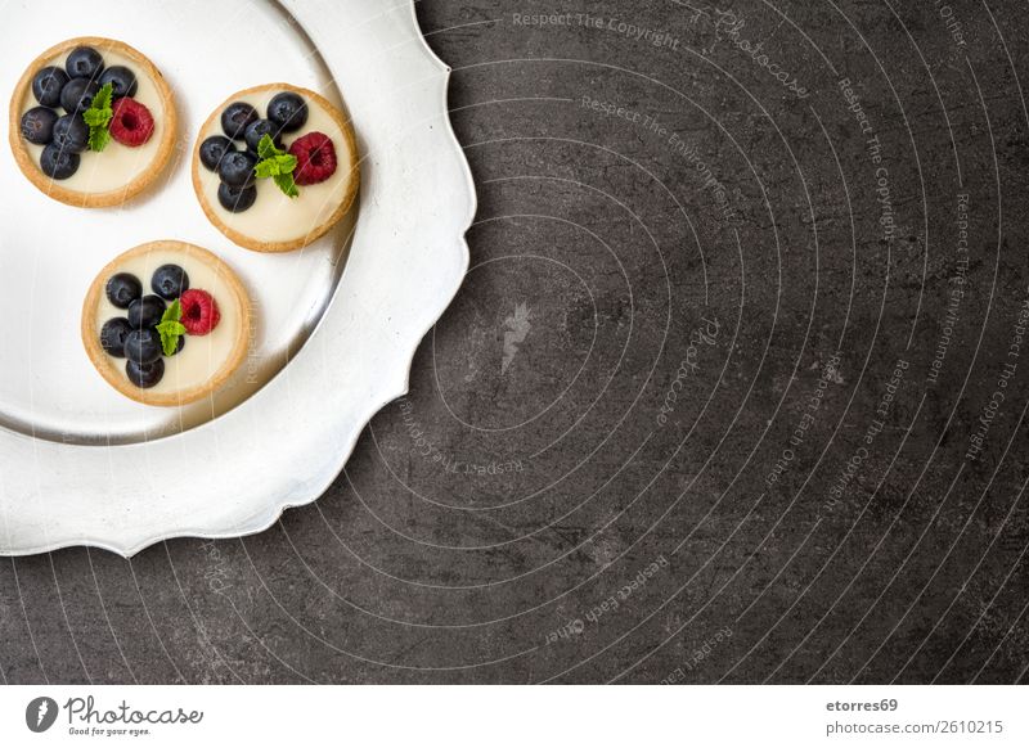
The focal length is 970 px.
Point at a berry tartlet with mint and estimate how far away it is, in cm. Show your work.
Pixel: (91, 122)
Edge pixels: (91, 37), (93, 207)
Size in the image = √((93 − 91)² + (207 − 37)²) = 170 px
Actual size ≈ 8.0 cm
Depth = focal length × actual size ÷ size in the image = 970 × 8.0 ÷ 170 = 45.6 cm
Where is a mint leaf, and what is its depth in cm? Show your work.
Pixel: (99, 118)
Edge pixels: (95, 151), (104, 84)
Size in the image = √((104 − 95)² + (151 − 84)²) = 68 px
Actual size ≈ 3.1 cm
Depth = focal length × actual size ÷ size in the image = 970 × 3.1 ÷ 68 = 44.2 cm
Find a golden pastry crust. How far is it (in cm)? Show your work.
Pixel: (55, 184)
Edge pixels: (67, 203), (121, 41)
Size in the image = √((121 − 67)² + (203 − 41)²) = 171 px
Actual size ≈ 8.1 cm
Depth = focal length × actual size ÷ size in the image = 970 × 8.1 ÷ 171 = 45.9 cm
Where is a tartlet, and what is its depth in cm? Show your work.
Pixel: (115, 158)
Edge pixels: (84, 207), (115, 40)
Size in the image = √((115 − 84)² + (207 − 40)²) = 170 px
Actual size ≈ 8.0 cm
Depth = focal length × actual size ÷ size in the image = 970 × 8.0 ÷ 170 = 45.6 cm
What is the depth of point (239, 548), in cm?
48.2
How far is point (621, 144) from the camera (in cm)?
47.8
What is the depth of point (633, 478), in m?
0.485
